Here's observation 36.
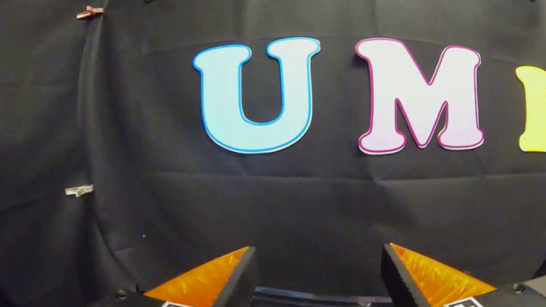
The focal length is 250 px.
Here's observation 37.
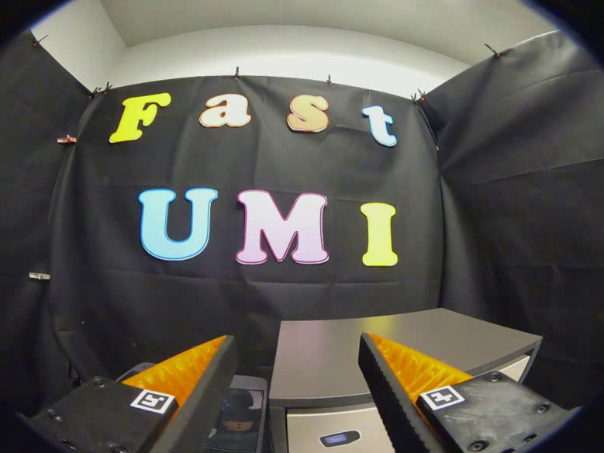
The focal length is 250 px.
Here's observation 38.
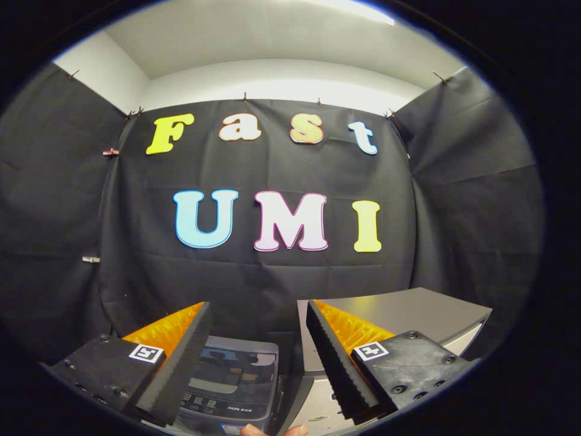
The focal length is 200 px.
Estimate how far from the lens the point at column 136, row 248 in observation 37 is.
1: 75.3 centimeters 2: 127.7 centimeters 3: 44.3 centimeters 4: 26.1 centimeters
1
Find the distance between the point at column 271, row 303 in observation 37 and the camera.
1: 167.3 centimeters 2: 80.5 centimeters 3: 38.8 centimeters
2
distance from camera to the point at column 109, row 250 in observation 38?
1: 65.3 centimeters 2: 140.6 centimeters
1
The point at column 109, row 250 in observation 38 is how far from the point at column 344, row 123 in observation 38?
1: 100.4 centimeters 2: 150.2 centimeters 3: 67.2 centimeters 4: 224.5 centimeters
2
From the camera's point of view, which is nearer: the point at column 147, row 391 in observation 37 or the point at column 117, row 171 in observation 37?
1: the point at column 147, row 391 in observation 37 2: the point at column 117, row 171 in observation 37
1
